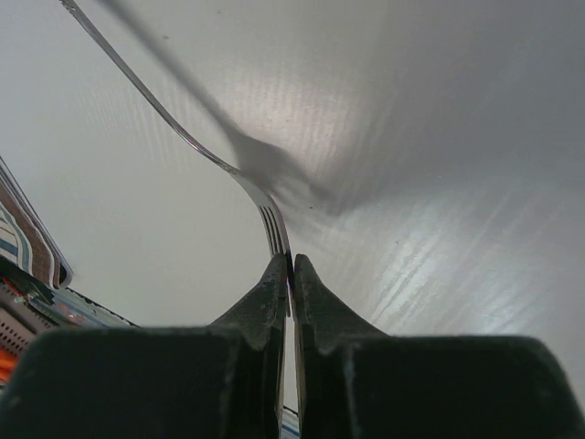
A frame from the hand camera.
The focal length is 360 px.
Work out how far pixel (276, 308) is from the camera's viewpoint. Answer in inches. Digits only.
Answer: 3.5
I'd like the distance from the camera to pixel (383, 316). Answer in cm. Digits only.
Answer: 18.5
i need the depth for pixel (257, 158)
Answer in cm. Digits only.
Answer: 14.7
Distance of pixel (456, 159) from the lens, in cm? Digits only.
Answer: 11.1
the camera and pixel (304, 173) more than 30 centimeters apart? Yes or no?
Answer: no
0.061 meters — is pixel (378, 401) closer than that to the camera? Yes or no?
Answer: yes
